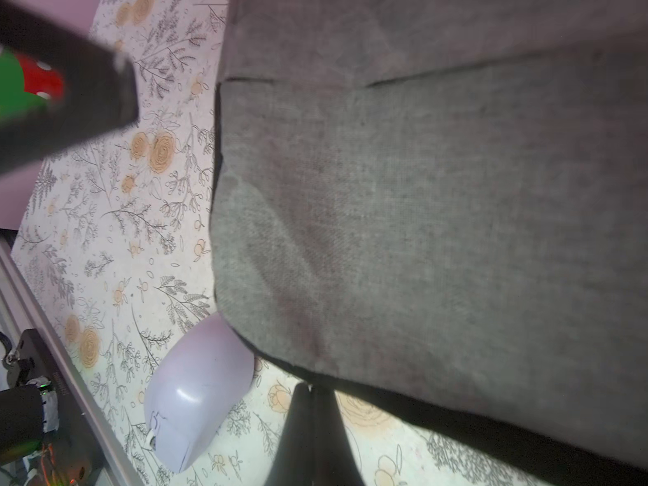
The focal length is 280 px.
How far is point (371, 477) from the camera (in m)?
0.153
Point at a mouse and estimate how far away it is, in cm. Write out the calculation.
Location: (202, 376)
Endpoints: (158, 365), (226, 415)
Size in the image = √((226 − 158)² + (415 − 365)²) = 84 px
Real size ≈ 5.6 cm
Depth = focal length × real size ÷ size in the image = 280 × 5.6 ÷ 84 = 18.7 cm
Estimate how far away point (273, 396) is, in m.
0.186
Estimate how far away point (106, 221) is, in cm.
30.4
